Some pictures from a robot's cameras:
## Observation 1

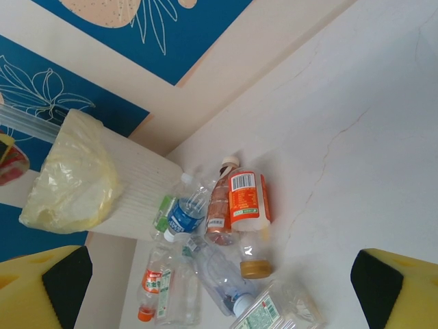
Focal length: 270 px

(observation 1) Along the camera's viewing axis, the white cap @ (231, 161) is 50.4 centimeters out.
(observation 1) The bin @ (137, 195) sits 59.0 centimeters from the camera.
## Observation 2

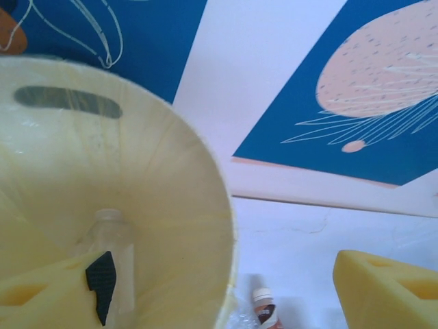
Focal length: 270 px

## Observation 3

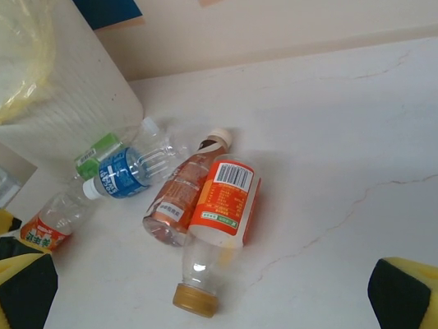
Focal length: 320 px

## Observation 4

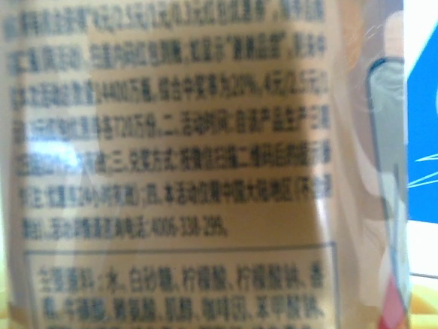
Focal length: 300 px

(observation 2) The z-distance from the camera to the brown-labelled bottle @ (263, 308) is 44.3 centimeters.
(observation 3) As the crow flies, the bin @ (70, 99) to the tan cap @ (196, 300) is 33.9 centimeters.
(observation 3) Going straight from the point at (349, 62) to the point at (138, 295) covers 40.8 centimeters.
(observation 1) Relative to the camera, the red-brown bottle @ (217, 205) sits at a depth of 43.6 centimeters.
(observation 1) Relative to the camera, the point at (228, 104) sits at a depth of 66.3 centimeters.
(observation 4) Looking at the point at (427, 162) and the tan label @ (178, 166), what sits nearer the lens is the tan label @ (178, 166).
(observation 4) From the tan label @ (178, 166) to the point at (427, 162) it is 36.0 centimeters.
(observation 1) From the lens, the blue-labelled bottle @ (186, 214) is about 51.9 centimeters away.
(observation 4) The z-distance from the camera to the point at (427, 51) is 24.4 centimeters.
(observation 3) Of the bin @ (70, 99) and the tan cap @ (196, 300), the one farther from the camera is the bin.
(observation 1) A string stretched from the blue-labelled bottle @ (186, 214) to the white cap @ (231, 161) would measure 13.5 centimeters.
